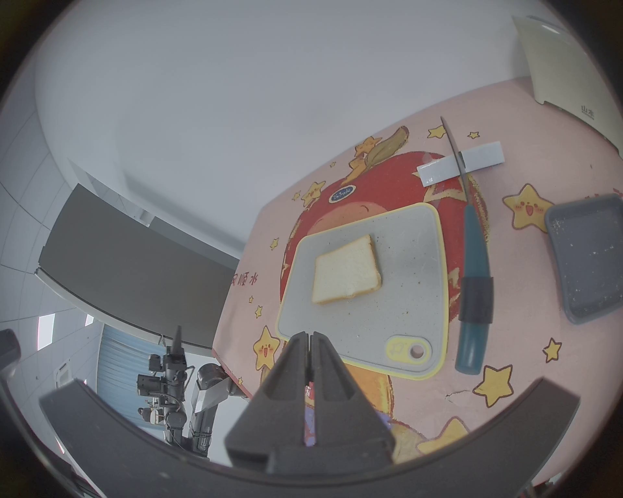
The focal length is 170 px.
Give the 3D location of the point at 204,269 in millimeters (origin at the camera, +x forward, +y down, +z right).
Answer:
(810, 114, -573)

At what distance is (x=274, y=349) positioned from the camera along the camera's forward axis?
0.264 metres

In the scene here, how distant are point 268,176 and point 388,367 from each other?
1.940 feet

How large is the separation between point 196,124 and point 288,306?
581 mm

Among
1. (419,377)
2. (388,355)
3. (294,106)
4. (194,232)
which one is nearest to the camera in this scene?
(419,377)

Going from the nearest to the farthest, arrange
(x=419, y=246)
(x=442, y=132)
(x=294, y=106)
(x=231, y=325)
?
(x=419, y=246), (x=442, y=132), (x=294, y=106), (x=231, y=325)

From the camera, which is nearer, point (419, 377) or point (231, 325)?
point (419, 377)

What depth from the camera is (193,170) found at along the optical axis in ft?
1.843

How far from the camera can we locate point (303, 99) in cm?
30.4

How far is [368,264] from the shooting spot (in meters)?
0.198

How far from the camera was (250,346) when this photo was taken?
1.040 ft

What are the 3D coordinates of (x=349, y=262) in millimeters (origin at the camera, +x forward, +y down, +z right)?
(220, 18, 52)

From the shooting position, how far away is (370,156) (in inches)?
12.50

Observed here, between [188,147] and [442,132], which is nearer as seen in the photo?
[442,132]

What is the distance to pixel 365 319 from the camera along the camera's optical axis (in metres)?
0.179

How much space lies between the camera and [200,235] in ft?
3.750

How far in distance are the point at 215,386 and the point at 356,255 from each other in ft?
1.523

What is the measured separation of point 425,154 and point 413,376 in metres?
0.299

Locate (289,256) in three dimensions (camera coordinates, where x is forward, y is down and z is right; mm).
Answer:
(364, 18, -47)

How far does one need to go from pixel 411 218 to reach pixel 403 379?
7.09 inches

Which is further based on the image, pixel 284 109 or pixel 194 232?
pixel 194 232

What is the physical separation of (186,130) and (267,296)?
0.579m

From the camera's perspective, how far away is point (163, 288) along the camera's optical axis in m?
0.642
